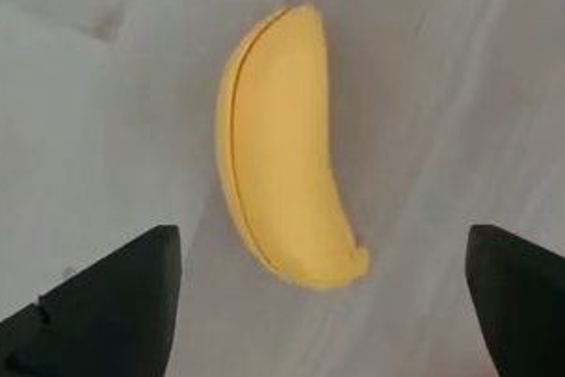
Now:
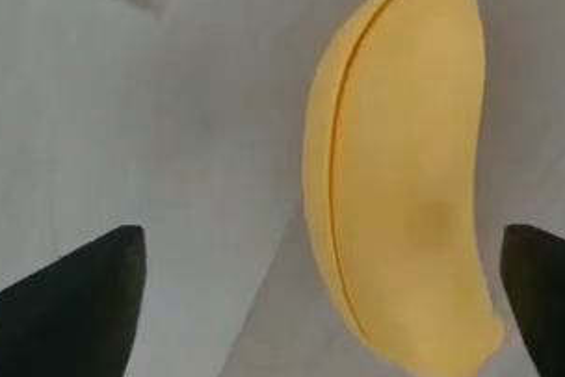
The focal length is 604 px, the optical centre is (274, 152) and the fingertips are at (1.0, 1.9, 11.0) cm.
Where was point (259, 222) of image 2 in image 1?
[188, 191]
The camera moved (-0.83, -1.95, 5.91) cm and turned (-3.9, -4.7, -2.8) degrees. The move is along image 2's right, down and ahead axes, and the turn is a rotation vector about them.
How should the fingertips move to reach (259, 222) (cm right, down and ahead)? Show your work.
Match in image 1: (188, 191)
Lens distortion: small
With the camera's turn undone = (188, 191) rotated by (3.9, 4.7, 2.8) degrees = (237, 147)
Disparity in y = 147 − 222 = -75 px
Pixels from centre = 147 − 152 = -5 px
Depth = (focal length × move down − pixels from centre × move ahead) / disparity = (604 × (-1.95) − (-5) × 5.91) / (-75) = (-1177.8 − (-29.55)) / (-75) = -1148.25 / (-75) = 15.3 cm
Right of the camera = (x − centre x) × depth / focal length = (259 − 274) × 15.3 / 604 = -0.4 cm
Down from the camera = (y − centre y) × depth / focal length = (222 − 152) × 15.3 / 604 = 1.8 cm
From the fingertips = (right, down, depth) − fingertips = (-0.4, 1.8, 15.3) − (1.0, 1.9, 11.0) = (-1.4, -0.1, 4.3) cm
Is that point where the fingertips would close? no
